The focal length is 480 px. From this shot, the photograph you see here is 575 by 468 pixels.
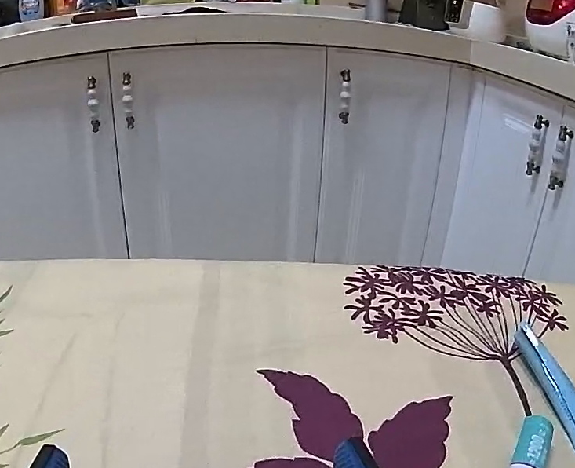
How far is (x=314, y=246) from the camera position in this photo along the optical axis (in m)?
1.166

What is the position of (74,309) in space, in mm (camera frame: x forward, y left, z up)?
(272, 130, -44)

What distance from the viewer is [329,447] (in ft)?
0.637

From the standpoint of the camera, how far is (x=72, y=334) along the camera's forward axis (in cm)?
25.1

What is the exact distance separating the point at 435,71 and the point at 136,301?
0.953 metres

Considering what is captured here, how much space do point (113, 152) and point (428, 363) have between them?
0.865 m

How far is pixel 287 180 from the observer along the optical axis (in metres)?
1.074

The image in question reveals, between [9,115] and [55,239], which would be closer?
[9,115]

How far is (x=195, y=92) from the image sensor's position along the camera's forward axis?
3.096ft

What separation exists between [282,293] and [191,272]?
0.064m

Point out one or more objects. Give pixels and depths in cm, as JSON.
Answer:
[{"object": "cluttered counter", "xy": [194, 20], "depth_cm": 86.2}]

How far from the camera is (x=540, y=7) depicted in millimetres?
957

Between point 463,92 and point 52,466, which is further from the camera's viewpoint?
point 463,92

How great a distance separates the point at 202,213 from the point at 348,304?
809mm

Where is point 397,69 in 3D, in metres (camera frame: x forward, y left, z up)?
(1.005, -0.249, 0.367)

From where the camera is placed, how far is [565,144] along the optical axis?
755mm

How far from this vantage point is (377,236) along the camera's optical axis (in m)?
1.190
